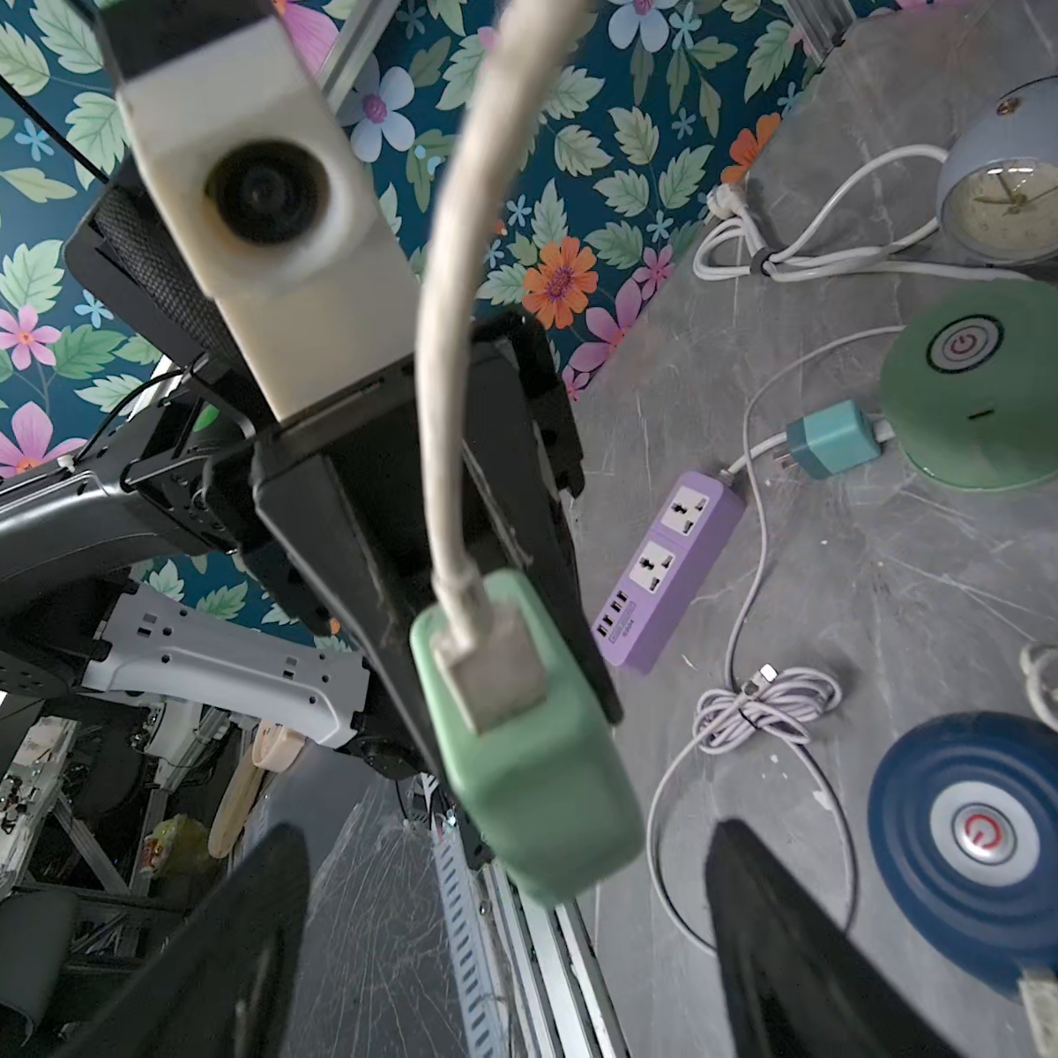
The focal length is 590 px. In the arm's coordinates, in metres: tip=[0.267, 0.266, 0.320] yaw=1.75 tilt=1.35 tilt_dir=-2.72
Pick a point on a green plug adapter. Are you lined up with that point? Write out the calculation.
Green plug adapter: pixel (541, 784)
Spot straight below the gripper: (1043, 1036)
Error right in the picture ≈ 0.018 m (measured parallel to the ground, though from here the point appears left of the landing spot)
Error up in the picture ≈ 0.003 m
Picture right, in the arm's axes = (cos(yaw), sin(yaw)) = (cos(1.75), sin(1.75)) = (-0.178, 0.984)
Picture up, in the arm's axes = (-sin(yaw), cos(yaw)) = (-0.984, -0.178)
Move = error right · picture right + error up · picture up = 0.018 · (-0.178, 0.984) + 0.003 · (-0.984, -0.178) = (-0.006, 0.017) m
Goal = tip + move = (0.267, 0.266) + (-0.006, 0.017) = (0.261, 0.283) m
Length of the move = √((-0.006)² + 0.017²) = 0.018 m
Lined up (within 0.02 m)? 0.018 < 0.02, so yes
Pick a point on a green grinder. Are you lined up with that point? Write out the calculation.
Green grinder: pixel (1005, 383)
Spot straight below the gripper: (1043, 1036)
Error right in the picture ≈ 0.120 m (measured parallel to the ground, though from here the point appears left of the landing spot)
Error up in the picture ≈ 0.188 m
Picture right, in the arm's axes = (cos(yaw), sin(yaw)) = (cos(1.75), sin(1.75)) = (-0.178, 0.984)
Picture up, in the arm's axes = (-sin(yaw), cos(yaw)) = (-0.984, -0.178)
Move = error right · picture right + error up · picture up = 0.120 · (-0.178, 0.984) + 0.188 · (-0.984, -0.178) = (-0.206, 0.085) m
Goal = tip + move = (0.267, 0.266) + (-0.206, 0.085) = (0.061, 0.351) m
Length of the move = √((-0.206)² + 0.085²) = 0.223 m
Lined up (within 0.02 m)? 0.223 ≥ 0.02, so no
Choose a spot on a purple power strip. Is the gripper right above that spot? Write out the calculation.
Purple power strip: pixel (700, 516)
Spot straight below the gripper: (1043, 1036)
Error right in the picture ≈ -0.055 m
Error up in the picture ≈ 0.298 m
Picture right, in the arm's axes = (cos(yaw), sin(yaw)) = (cos(1.75), sin(1.75)) = (-0.178, 0.984)
Picture up, in the arm's axes = (-sin(yaw), cos(yaw)) = (-0.984, -0.178)
Move = error right · picture right + error up · picture up = -0.055 · (-0.178, 0.984) + 0.298 · (-0.984, -0.178) = (-0.283, -0.107) m
Goal = tip + move = (0.267, 0.266) + (-0.283, -0.107) = (-0.016, 0.159) m
Length of the move = √((-0.283)² + (-0.107)²) = 0.303 m
Lined up (within 0.02 m)? 0.303 ≥ 0.02, so no
